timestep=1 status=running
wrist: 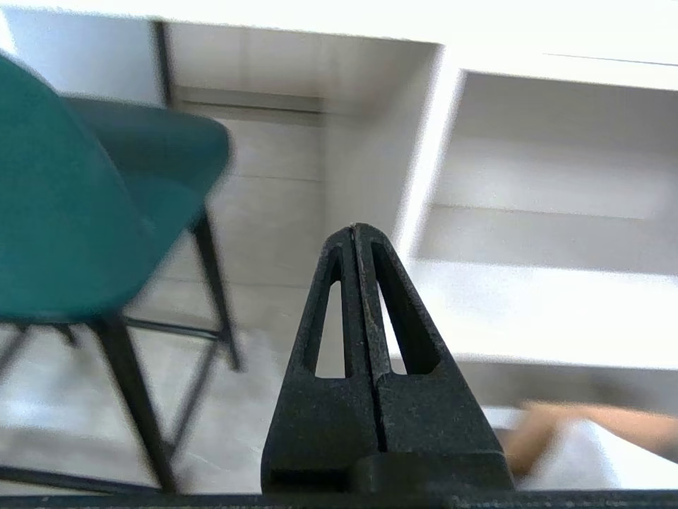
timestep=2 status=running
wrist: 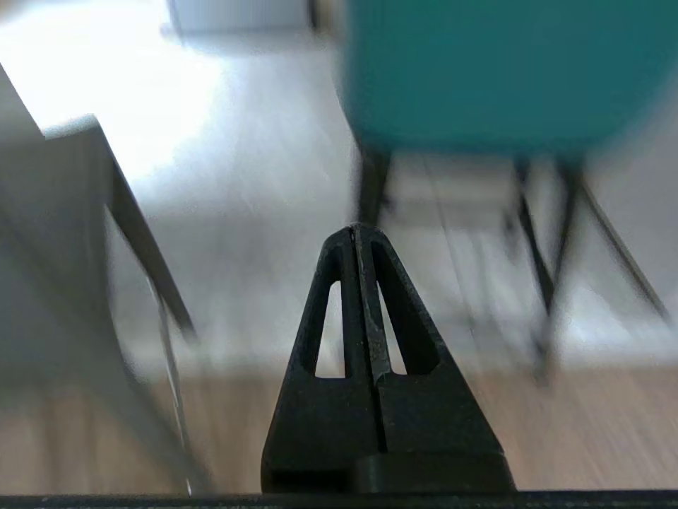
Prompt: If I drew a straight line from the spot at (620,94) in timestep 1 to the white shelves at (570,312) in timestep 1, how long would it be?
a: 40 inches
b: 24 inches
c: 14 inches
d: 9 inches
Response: c

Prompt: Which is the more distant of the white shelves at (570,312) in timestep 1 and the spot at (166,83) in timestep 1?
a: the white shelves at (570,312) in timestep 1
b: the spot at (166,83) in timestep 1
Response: b

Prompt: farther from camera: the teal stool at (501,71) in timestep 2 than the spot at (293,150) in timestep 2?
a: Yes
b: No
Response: b

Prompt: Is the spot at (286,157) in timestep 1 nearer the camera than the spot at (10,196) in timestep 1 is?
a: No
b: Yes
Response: a

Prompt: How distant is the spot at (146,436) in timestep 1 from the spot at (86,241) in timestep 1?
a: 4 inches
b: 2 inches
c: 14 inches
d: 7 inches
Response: c

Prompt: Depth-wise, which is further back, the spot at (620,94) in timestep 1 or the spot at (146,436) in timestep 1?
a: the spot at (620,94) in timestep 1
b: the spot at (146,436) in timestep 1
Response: a

